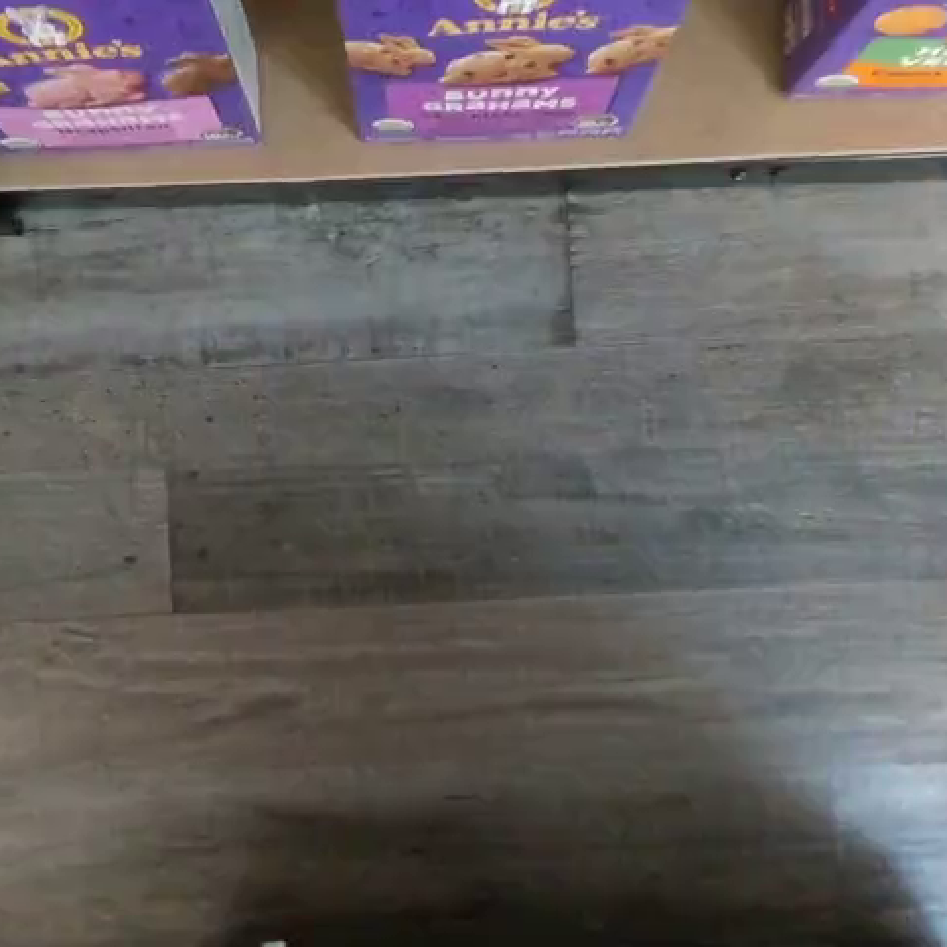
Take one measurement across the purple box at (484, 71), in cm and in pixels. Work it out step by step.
True size: about 13.5 cm
Endpoints: (352, 71), (654, 71)
Size in pixels = 654 - 352 = 302 px
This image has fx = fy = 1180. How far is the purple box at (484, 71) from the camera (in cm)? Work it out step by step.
Depth = focal length * true size / size in pixels = 1180 * 13.5 / 302 = 52.7 cm
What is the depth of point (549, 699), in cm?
67.2
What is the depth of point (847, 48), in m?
0.548
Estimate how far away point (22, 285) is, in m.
0.704
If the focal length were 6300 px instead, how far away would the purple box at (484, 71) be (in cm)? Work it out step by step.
Depth = focal length * true size / size in pixels = 6300 * 13.5 / 302 = 281.6 cm
